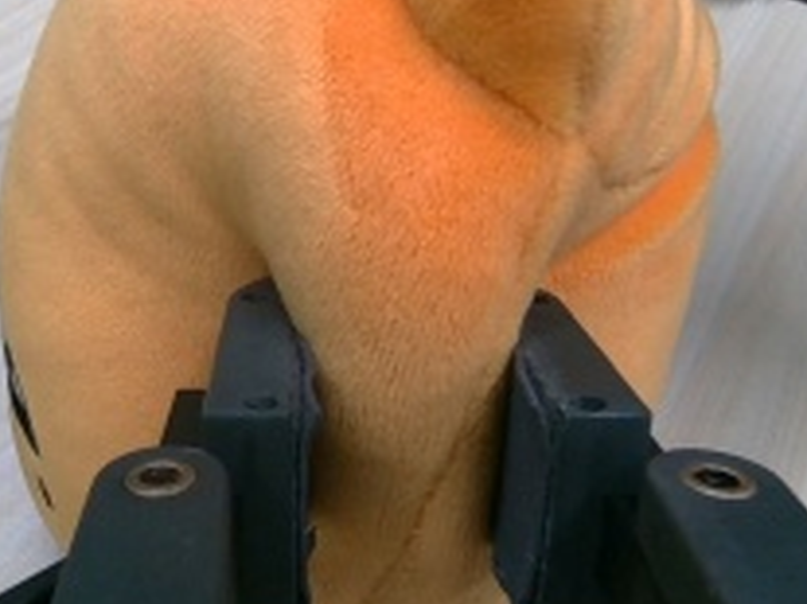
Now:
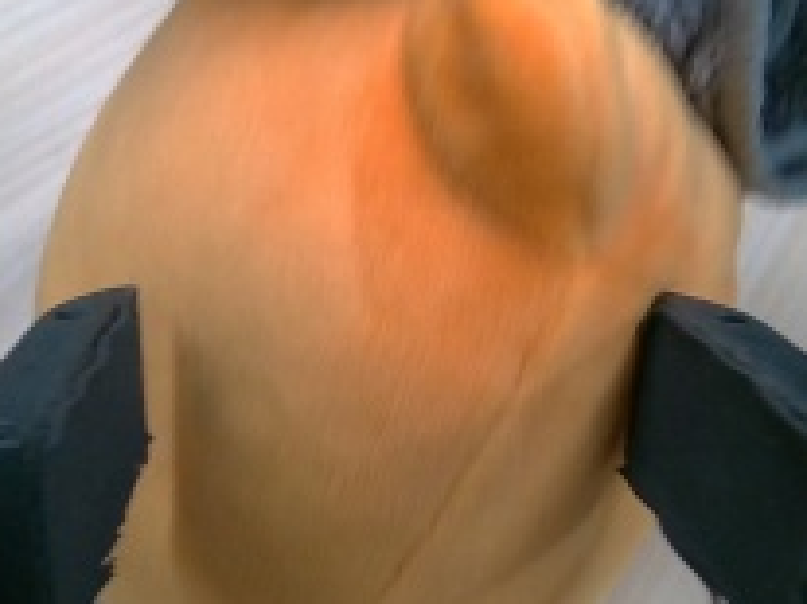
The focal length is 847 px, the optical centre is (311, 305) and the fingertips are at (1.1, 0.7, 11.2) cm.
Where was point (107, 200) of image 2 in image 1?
[62, 117]
